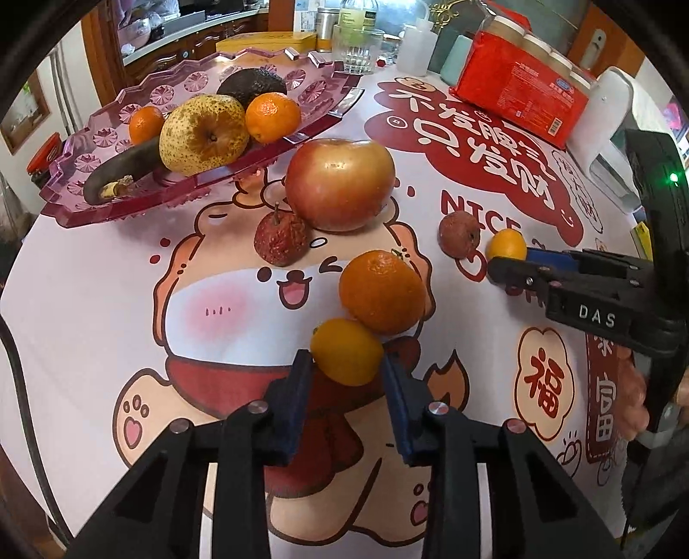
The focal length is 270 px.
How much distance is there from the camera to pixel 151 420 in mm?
108

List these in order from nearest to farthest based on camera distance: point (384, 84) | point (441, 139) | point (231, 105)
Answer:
1. point (231, 105)
2. point (441, 139)
3. point (384, 84)

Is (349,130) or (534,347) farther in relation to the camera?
(349,130)

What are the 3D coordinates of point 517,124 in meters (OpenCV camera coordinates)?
(0.325, -0.312, 0.337)

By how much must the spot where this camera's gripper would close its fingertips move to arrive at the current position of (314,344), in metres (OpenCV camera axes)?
(-0.013, -0.010, -0.010)

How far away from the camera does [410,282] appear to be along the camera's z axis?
11.7 centimetres

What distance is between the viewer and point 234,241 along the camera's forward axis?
0.162 meters

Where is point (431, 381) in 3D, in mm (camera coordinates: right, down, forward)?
(51, 52, 141)

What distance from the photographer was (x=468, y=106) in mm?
334

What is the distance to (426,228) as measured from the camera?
0.618 ft

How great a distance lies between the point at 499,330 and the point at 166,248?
240 mm

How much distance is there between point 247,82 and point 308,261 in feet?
0.525

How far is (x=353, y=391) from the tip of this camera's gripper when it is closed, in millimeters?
19

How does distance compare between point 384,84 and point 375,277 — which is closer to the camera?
point 375,277

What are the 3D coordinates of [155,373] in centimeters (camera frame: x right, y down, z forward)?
(-10.8, 4.7, 12.0)

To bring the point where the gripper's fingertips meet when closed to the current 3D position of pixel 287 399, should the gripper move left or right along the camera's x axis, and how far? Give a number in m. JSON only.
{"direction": "left", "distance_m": 0.018}

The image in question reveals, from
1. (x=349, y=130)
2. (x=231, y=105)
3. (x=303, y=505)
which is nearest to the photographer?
(x=303, y=505)

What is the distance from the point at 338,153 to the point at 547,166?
0.401 meters

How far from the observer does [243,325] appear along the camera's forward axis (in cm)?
14.1

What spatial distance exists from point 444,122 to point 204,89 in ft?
0.988

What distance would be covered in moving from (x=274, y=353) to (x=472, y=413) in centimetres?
12.2

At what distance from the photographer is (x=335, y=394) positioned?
13.2 centimetres

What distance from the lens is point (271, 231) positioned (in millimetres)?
139

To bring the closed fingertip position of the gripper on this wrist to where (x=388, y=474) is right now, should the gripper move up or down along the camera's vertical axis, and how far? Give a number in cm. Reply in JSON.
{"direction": "down", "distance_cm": 6.3}

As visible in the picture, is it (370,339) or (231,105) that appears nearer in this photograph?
(370,339)

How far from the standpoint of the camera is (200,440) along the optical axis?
0.209 ft

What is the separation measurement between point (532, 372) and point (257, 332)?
0.190 meters
